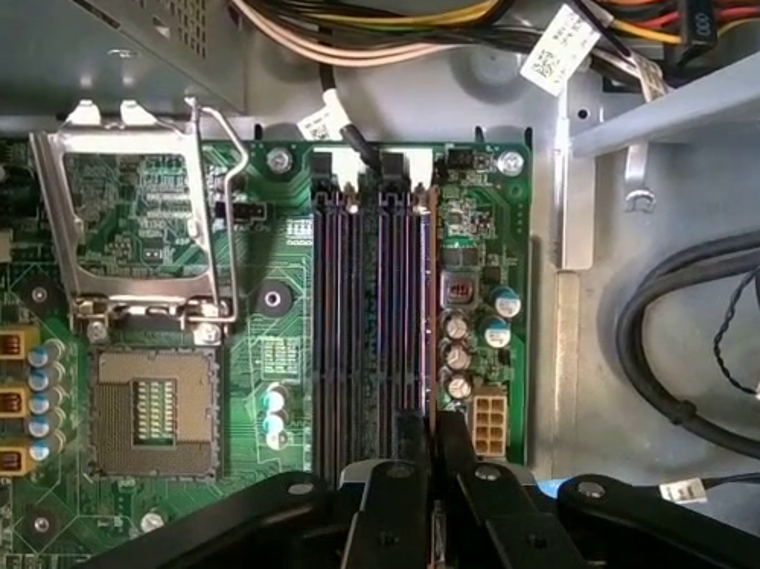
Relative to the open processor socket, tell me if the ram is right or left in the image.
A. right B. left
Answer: A. right
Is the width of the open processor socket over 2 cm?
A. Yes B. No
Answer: A. Yes
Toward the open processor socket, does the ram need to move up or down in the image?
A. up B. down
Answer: B. down
